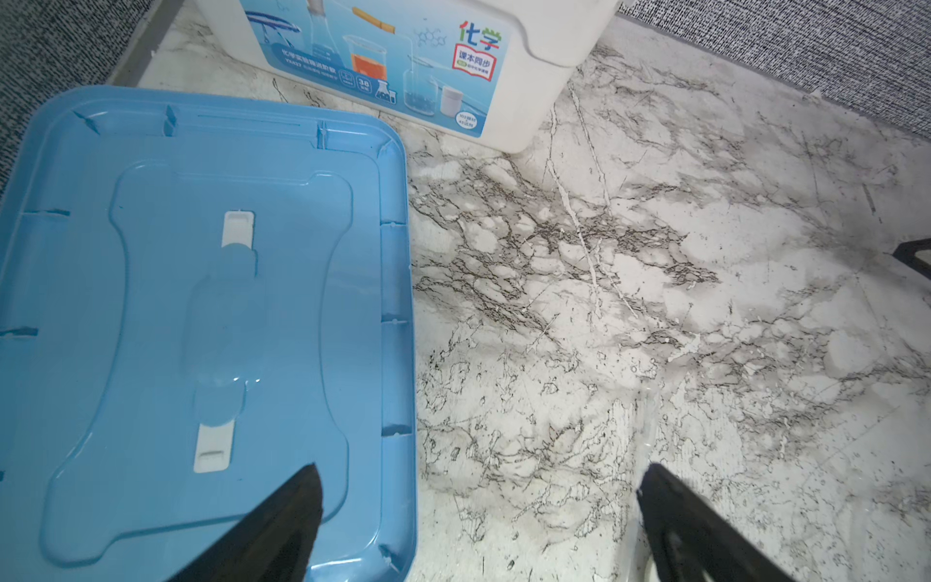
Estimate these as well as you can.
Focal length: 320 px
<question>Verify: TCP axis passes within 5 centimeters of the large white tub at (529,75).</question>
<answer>No</answer>
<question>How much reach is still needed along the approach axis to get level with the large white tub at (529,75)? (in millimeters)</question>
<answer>211 millimeters</answer>
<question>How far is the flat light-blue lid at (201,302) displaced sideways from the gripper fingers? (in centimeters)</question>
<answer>18.6 centimeters left</answer>
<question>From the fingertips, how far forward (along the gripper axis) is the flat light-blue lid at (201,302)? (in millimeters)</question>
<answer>138 millimeters</answer>
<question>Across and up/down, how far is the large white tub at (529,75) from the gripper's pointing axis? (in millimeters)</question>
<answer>39 millimeters right, then 116 millimeters up</answer>
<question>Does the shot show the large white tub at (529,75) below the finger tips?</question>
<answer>No</answer>
